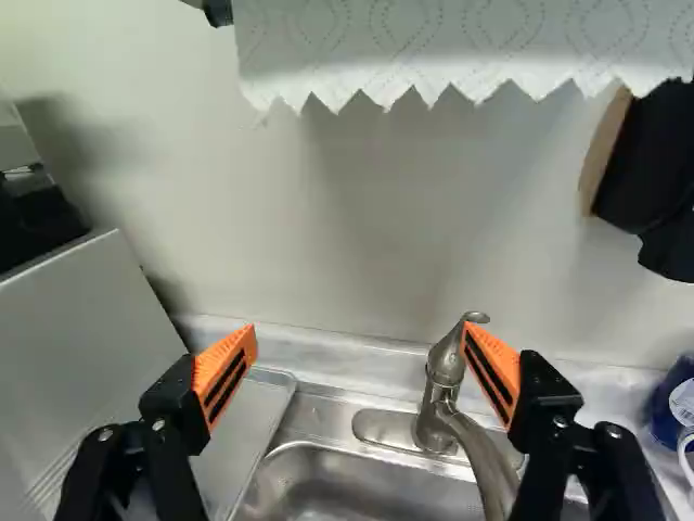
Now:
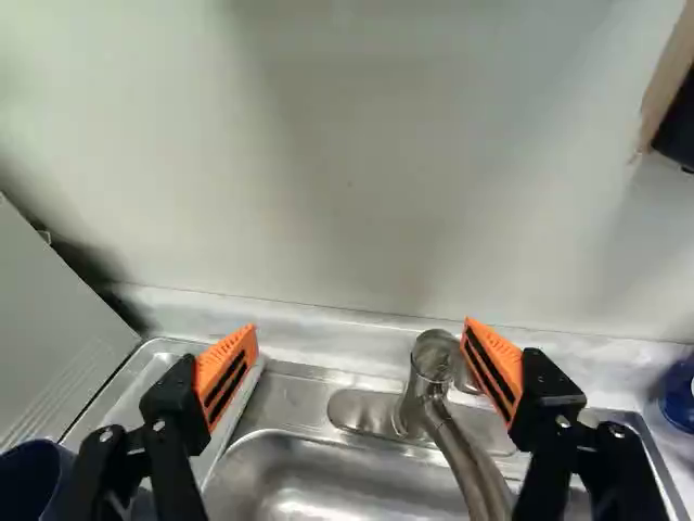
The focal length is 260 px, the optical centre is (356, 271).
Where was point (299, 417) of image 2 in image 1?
[326, 431]
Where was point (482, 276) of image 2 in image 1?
[481, 307]
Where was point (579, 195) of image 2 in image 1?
[545, 246]
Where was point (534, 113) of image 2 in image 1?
[504, 192]
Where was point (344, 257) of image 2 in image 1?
[370, 291]
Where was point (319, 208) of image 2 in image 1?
[354, 253]
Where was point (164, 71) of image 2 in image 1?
[260, 162]
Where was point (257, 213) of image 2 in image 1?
[307, 255]
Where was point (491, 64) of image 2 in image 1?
[473, 165]
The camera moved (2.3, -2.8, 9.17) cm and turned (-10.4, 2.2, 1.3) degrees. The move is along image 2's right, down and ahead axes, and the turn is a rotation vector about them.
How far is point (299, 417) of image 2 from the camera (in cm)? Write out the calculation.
In image 1: (326, 431)
Lens distortion: small
Without the rotation = (326, 431) rotated by (10.4, -2.2, -1.3) degrees = (322, 373)
Parallax in y = 373 - 417 = -44 px
Pixels from centre = 373 - 271 = 102 px
Depth = (focal length * move down - pixels from centre * move ahead) / parallax = (260 * (-2.8) - 102 * 9.17) / (-44) = (-728 - 935.34) / (-44) = -1663.34 / (-44) = 37.8 cm
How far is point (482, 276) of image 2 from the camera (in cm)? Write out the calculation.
In image 1: (481, 307)
Lens distortion: small
Without the rotation = (481, 307) rotated by (10.4, -2.2, -1.3) degrees = (468, 257)
Parallax in y = 257 - 276 = -19 px
Pixels from centre = 257 - 271 = -14 px
Depth = (focal length * move down - pixels from centre * move ahead) / parallax = (260 * (-2.8) - (-14) * 9.17) / (-19) = (-728 - (-128.38)) / (-19) = -599.62 / (-19) = 31.6 cm
